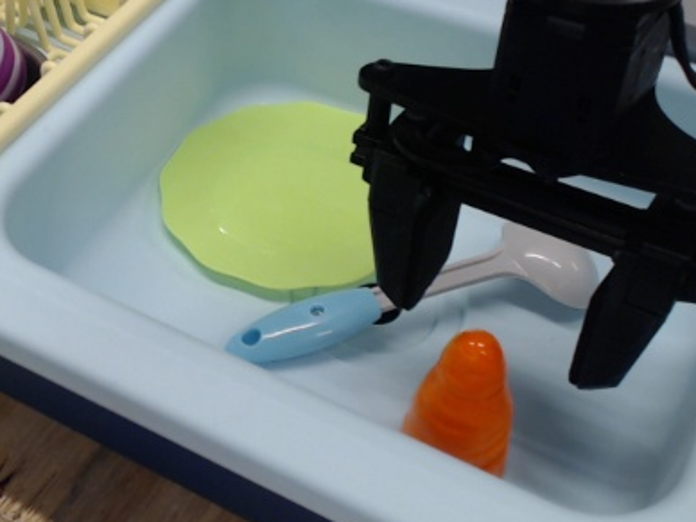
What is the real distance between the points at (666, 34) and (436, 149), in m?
0.061
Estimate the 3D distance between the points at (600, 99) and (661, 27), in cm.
2.9
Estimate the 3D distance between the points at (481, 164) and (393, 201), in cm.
2.4
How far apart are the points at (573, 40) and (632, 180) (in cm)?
3.6
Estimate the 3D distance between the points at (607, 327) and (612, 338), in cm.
0.3
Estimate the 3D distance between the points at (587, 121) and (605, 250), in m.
0.039
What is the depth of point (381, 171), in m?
0.284
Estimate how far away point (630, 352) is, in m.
0.267
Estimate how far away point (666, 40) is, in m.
0.266
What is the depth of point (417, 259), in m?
0.299
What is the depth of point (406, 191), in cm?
28.2
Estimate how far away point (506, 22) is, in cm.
24.6
